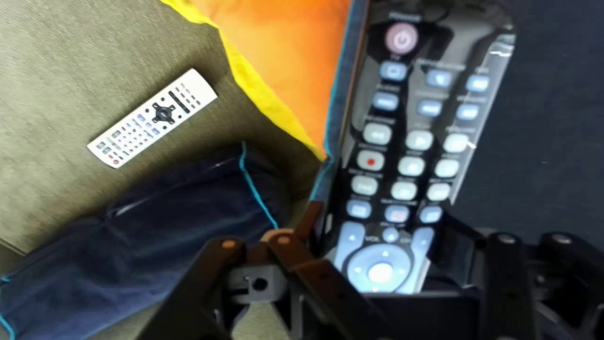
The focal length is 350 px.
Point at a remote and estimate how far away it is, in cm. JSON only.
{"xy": [187, 95], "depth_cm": 47.7}
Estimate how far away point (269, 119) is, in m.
0.56
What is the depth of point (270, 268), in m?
0.12
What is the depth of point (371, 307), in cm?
8.1
